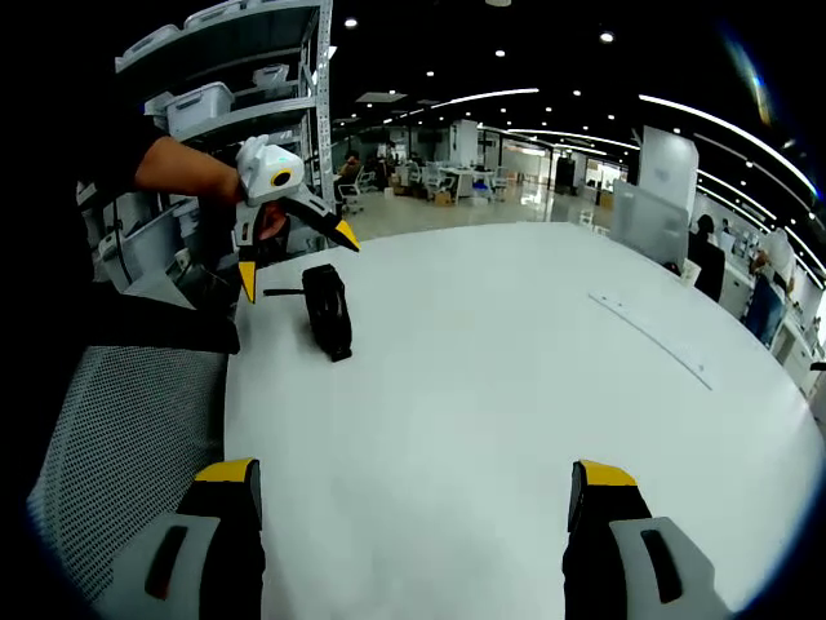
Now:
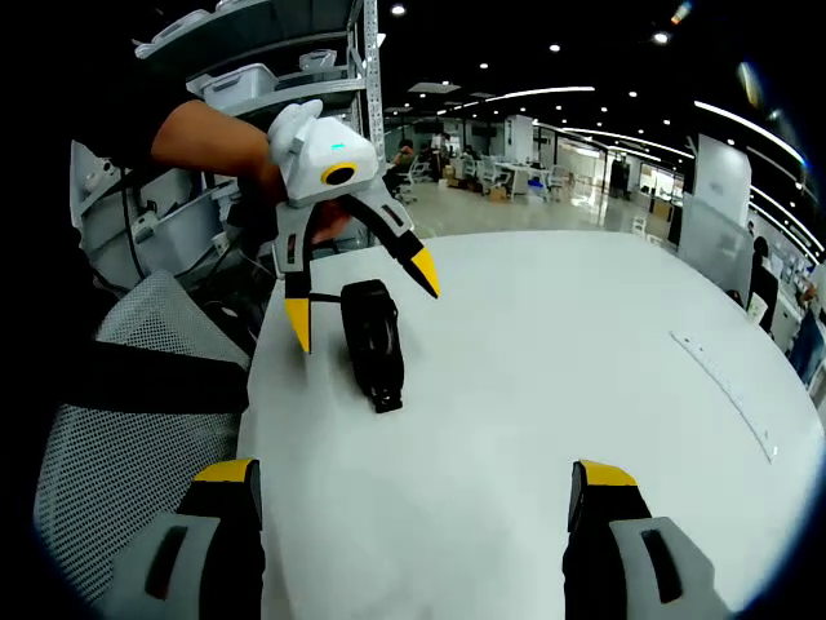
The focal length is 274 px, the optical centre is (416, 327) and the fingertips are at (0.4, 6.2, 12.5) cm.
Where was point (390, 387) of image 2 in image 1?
[342, 344]
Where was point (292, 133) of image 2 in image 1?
[253, 155]
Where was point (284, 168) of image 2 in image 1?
[245, 178]
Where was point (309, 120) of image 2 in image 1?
[261, 147]
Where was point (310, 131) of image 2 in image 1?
[264, 152]
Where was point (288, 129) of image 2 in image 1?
[250, 154]
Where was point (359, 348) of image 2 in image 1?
[317, 312]
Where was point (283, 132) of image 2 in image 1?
[246, 156]
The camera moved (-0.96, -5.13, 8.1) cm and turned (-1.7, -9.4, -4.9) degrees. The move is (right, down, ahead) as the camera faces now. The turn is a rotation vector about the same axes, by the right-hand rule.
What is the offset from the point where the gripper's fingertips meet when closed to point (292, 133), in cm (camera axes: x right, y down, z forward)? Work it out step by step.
Match in image 1: (253, 155)
Lens distortion: too large to triangulate
Estimated depth: about 15.1 cm
Right of the camera: about -9.3 cm
Down from the camera: about -14.5 cm
Offset = (right, down, depth) - fingertips = (-9.3, -14.5, 15.1) - (0.4, 6.2, 12.5) = (-9.7, -20.7, 2.6) cm
Between the fingers? no
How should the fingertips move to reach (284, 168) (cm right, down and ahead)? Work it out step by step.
Match in image 1: (245, 178)
Lens distortion: too large to triangulate
Estimated depth: about 17.0 cm
Right of the camera: about -10.4 cm
Down from the camera: about -12.5 cm
Offset = (right, down, depth) - fingertips = (-10.4, -12.5, 17.0) - (0.4, 6.2, 12.5) = (-10.8, -18.7, 4.5) cm
Between the fingers? no
